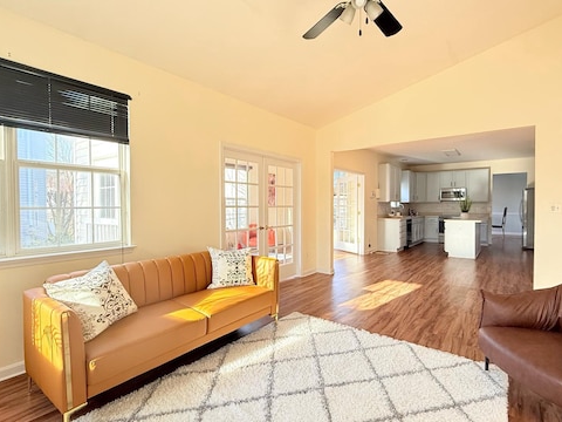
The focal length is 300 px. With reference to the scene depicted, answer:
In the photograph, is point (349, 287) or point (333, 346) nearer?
point (333, 346)

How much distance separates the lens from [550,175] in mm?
3571

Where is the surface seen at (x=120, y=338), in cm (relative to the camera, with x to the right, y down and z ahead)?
(-106, 84, 198)

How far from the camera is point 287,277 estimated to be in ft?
16.7

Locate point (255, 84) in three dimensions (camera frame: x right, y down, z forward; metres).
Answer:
(-0.32, -1.59, 3.81)

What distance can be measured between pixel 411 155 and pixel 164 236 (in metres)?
6.31

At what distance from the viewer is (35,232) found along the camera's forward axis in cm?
245

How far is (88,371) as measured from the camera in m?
1.78

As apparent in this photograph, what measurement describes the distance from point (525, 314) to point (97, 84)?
3.90 m

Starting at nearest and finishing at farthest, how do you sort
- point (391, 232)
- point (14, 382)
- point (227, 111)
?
point (14, 382) → point (227, 111) → point (391, 232)

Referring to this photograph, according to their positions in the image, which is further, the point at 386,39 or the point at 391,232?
the point at 391,232

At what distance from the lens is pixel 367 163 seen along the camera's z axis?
7259 millimetres

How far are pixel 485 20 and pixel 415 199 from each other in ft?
21.9

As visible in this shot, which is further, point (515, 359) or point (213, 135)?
point (213, 135)

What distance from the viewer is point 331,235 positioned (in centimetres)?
549

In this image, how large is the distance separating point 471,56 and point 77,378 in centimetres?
521

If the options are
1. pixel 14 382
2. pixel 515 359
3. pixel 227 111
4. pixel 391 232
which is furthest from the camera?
pixel 391 232

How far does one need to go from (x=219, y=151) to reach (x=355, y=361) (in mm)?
2780

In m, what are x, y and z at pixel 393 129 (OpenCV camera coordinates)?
(1.73, -1.25, 4.65)

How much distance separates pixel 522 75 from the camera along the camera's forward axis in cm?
366

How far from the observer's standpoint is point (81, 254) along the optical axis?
2.63 metres

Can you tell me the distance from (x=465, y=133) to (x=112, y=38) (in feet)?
13.7

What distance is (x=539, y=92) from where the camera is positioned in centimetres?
358
